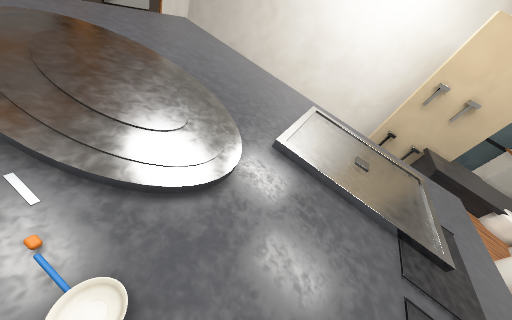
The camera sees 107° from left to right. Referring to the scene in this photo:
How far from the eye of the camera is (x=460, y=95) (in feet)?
6.492

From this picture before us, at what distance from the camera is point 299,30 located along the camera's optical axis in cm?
293.4

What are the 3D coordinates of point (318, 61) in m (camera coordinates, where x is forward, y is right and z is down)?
(2.994, 0.981, -1.547)

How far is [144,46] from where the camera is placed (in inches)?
50.62

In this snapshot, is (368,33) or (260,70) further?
(368,33)

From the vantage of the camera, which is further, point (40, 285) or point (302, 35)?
point (302, 35)

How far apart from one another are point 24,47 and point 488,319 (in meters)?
2.404

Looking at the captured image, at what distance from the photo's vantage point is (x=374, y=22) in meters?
2.487

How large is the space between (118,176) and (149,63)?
0.846 metres

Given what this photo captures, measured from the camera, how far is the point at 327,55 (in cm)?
290.1

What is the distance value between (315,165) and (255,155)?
0.348 metres

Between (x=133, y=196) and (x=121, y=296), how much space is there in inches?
11.31

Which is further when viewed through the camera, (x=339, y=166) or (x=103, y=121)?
(x=339, y=166)

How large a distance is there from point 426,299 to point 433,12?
9.852 ft

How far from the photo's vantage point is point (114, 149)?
66.1 centimetres

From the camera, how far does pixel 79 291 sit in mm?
425

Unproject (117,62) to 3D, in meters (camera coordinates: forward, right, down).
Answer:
(1.001, -0.727, -0.512)

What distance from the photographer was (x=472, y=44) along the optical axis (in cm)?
179.2

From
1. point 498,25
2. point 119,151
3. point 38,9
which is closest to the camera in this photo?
point 119,151

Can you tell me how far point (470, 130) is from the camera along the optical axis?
2059mm

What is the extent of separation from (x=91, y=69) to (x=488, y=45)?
3087mm

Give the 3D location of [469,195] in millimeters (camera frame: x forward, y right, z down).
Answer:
(1866, 2089, 347)

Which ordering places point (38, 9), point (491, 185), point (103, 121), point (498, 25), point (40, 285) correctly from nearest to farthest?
point (40, 285) → point (103, 121) → point (38, 9) → point (498, 25) → point (491, 185)
